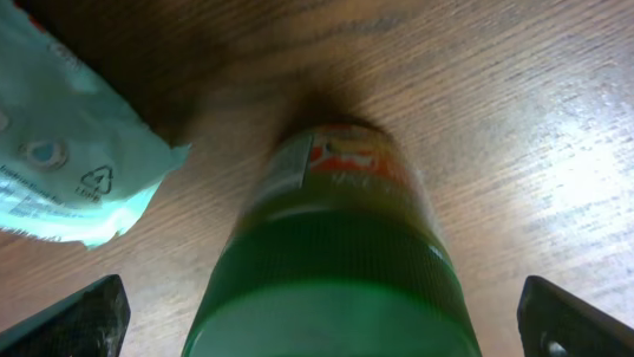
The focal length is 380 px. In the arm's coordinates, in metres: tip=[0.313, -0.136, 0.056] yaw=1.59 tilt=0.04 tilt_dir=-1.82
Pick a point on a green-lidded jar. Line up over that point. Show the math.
Green-lidded jar: at (333, 296)
Going straight down, the gripper lands at: (333, 175)
Gap right in the picture ≈ 0.002 m
Gap up in the picture ≈ 0.019 m (measured in the arm's xy plane; from this camera angle, the point appears below the landing spot)
Picture right, in the arm's axes = (cos(yaw), sin(yaw)) = (cos(1.59), sin(1.59)) = (-0.019, 1.000)
Picture up, in the arm's axes = (-sin(yaw), cos(yaw)) = (-1.000, -0.019)
Move = gap right × picture right + gap up × picture up = 0.002 × (-0.019, 1.000) + 0.019 × (-1.000, -0.019) = (-0.019, 0.002) m
Goal = tip + move = (0.313, -0.136) + (-0.019, 0.002) = (0.294, -0.134) m
Length of the move = √((-0.019)² + 0.002²) = 0.019 m
Lined up already (within 0.02 m)? 0.019 < 0.02, so yes
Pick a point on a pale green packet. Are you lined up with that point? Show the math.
Pale green packet: at (63, 162)
Going straight down, the gripper lands at: (333, 175)
Gap right in the picture ≈ -0.082 m
Gap up in the picture ≈ 0.021 m
Picture right, in the arm's axes = (cos(yaw), sin(yaw)) = (cos(1.59), sin(1.59)) = (-0.019, 1.000)
Picture up, in the arm's axes = (-sin(yaw), cos(yaw)) = (-1.000, -0.019)
Move = gap right × picture right + gap up × picture up = -0.082 × (-0.019, 1.000) + 0.021 × (-1.000, -0.019) = (-0.019, -0.082) m
Goal = tip + move = (0.313, -0.136) + (-0.019, -0.082) = (0.294, -0.218) m
Length of the move = √((-0.019)² + (-0.082)²) = 0.084 m
Lined up (within 0.02 m)? 0.084 ≥ 0.02, so no
